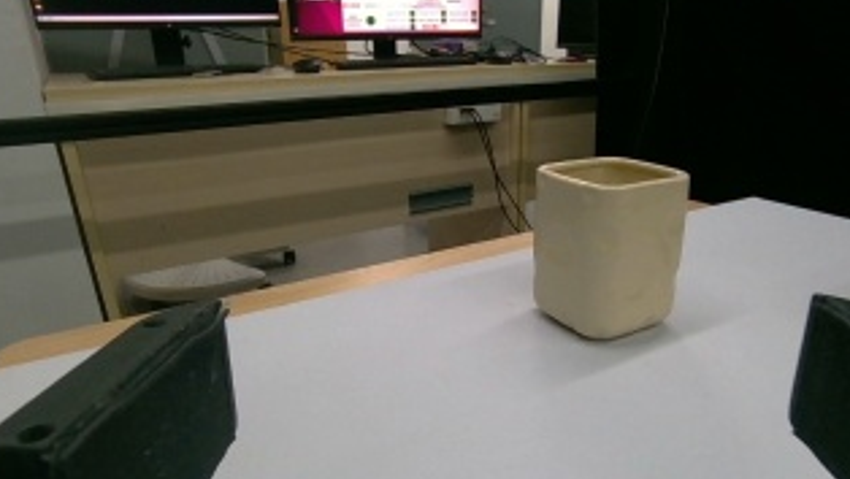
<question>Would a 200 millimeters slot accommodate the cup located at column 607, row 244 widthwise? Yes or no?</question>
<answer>yes</answer>
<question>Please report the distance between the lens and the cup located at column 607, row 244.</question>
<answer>365 millimeters</answer>
